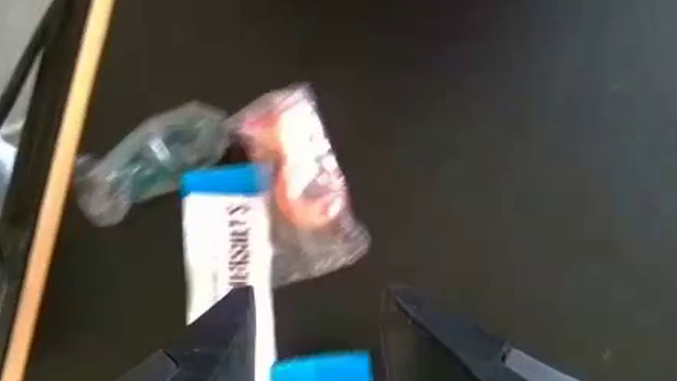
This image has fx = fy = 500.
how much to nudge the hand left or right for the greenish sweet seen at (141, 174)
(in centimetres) 6.4 centimetres to the left
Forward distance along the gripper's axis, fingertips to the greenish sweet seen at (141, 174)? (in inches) 3.5 inches
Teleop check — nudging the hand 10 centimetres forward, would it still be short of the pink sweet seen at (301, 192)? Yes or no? no
